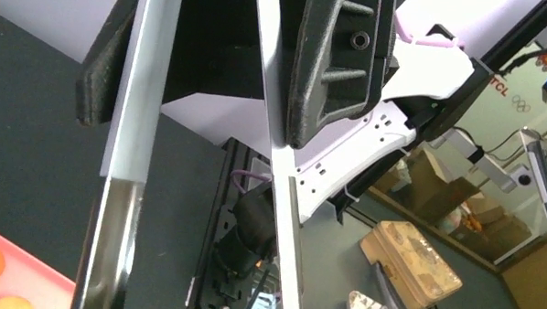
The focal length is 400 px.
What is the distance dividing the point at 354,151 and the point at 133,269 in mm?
312

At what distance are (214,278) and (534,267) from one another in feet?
11.505

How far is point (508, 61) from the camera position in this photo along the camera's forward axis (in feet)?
2.361

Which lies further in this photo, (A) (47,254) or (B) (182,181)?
(B) (182,181)

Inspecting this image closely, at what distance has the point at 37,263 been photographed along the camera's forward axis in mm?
431

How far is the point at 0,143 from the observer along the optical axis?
512 millimetres

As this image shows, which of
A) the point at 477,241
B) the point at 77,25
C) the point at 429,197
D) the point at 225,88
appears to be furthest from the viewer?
the point at 477,241

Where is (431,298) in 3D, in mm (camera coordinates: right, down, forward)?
(307, 279, 768)

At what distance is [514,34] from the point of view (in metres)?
0.684

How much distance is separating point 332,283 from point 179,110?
446 mm

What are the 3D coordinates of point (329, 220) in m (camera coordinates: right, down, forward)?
(0.123, 0.143, 0.869)

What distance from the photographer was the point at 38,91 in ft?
2.000

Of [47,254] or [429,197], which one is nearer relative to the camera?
[47,254]

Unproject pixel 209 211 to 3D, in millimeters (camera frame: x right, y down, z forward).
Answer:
(-104, 92, 661)

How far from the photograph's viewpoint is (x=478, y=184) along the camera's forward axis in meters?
3.070

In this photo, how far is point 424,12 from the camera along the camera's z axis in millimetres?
685

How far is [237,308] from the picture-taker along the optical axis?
550 mm

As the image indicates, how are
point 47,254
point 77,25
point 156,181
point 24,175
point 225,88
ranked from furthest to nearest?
point 77,25 > point 156,181 > point 24,175 > point 47,254 > point 225,88

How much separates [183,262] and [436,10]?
0.592 m

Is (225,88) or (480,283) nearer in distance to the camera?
(225,88)

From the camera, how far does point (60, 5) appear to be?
0.706m

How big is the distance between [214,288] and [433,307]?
0.588 m

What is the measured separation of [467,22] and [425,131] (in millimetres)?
338
